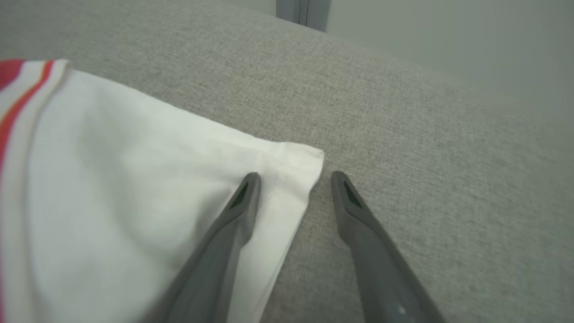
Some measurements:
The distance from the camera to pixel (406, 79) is 6 inches.
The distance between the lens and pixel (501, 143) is 5 inches.
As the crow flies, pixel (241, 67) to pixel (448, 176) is 5 inches.
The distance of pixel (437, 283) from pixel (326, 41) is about 6 inches.
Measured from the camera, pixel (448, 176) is 4 inches away.
